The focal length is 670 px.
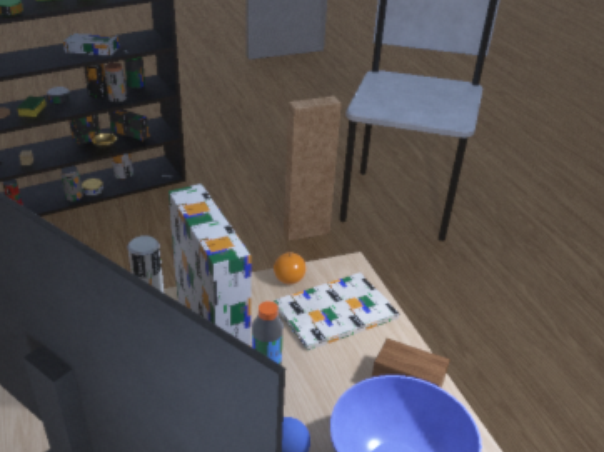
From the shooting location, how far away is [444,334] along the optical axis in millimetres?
2176

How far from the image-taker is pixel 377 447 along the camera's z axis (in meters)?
0.969

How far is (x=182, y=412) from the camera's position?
58.2cm

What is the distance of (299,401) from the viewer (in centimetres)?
103.6

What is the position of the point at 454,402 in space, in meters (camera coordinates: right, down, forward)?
(0.213, 0.248, 0.954)

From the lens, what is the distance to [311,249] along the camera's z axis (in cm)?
251.1

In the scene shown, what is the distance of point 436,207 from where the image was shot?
277.9cm

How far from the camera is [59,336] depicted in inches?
26.90

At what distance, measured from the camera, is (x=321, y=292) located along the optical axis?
4.036 feet
